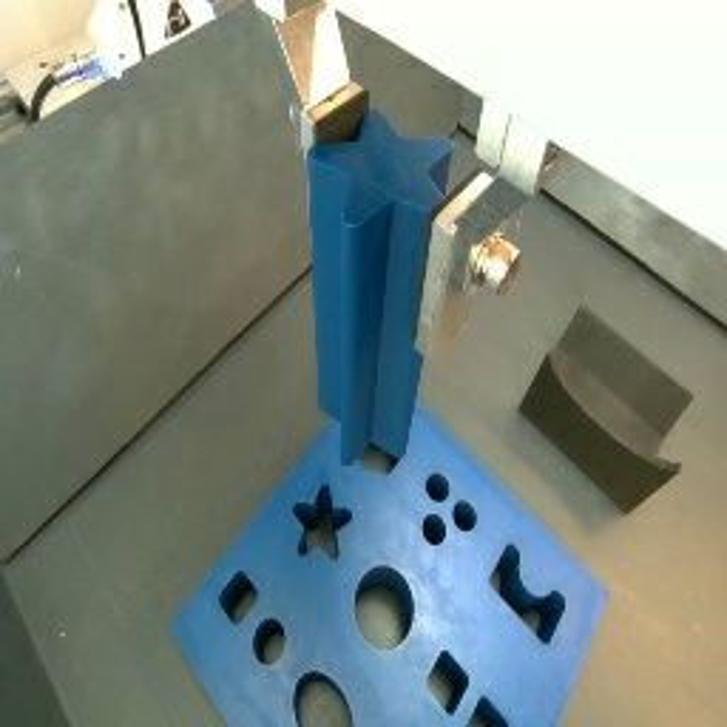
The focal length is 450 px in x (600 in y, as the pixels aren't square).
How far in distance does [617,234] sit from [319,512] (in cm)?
44.5

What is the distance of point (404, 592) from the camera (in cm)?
34.2

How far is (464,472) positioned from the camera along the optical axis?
366mm

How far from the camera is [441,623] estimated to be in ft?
1.042

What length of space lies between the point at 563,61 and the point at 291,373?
1.324 feet

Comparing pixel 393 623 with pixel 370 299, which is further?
pixel 393 623

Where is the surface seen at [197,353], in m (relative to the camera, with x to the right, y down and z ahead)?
(-0.159, -0.010, 0.448)

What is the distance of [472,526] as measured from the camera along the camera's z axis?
35.9cm

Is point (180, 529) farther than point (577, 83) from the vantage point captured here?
Yes

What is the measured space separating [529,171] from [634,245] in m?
0.535

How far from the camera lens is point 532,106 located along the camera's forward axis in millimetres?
77

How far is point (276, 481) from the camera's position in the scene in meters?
0.411

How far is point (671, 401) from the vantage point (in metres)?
0.429

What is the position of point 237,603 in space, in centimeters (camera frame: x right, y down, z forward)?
(-9.4, 14.1, 35.2)

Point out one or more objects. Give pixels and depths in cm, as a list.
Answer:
- flat blue block (498,651): 31.0 cm

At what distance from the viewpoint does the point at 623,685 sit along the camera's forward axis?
0.348 metres

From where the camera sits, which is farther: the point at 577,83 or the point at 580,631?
the point at 580,631

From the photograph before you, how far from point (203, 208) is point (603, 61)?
0.425 m
